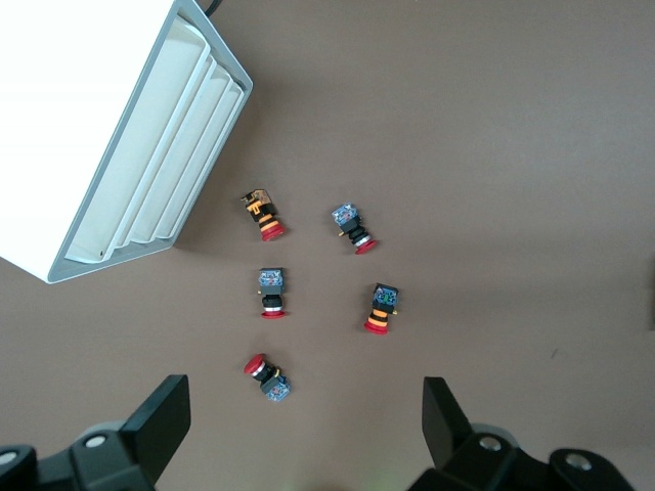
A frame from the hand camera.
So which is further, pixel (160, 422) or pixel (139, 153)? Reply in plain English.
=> Between pixel (160, 422) and pixel (139, 153), the greater distance from the camera belongs to pixel (139, 153).
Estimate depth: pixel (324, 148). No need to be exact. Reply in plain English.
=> From where the picture was taken, pixel (324, 148) is about 61 centimeters away.
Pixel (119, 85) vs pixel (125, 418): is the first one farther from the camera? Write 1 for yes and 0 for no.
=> 0
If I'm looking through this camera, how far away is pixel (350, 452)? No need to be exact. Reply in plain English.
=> Seen from the camera, pixel (350, 452) lies at a depth of 68 centimeters.
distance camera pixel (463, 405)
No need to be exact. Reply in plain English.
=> The range from the camera to pixel (463, 405) is 67 centimeters.
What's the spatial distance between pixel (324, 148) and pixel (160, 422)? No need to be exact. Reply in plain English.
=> A straight line from pixel (324, 148) to pixel (160, 422) would be 53 centimeters long.
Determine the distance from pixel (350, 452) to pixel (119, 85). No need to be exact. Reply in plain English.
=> A string stretched from pixel (350, 452) to pixel (119, 85) would measure 64 centimeters.
